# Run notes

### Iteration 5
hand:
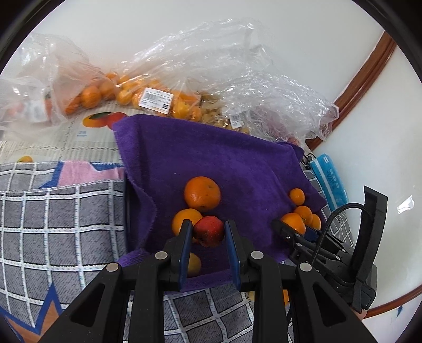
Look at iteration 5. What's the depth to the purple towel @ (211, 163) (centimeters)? 24 cm
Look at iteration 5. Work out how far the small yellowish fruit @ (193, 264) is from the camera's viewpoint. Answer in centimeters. 13 cm

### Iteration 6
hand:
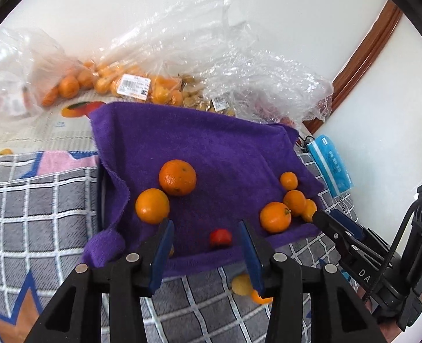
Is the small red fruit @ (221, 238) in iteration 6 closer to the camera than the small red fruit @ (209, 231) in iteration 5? no
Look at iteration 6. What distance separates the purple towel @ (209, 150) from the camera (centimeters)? 27 cm
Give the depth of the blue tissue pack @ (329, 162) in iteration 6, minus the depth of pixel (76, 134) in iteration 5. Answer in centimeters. 20 cm
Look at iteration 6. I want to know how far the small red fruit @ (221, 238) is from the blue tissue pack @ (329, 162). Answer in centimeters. 36 cm
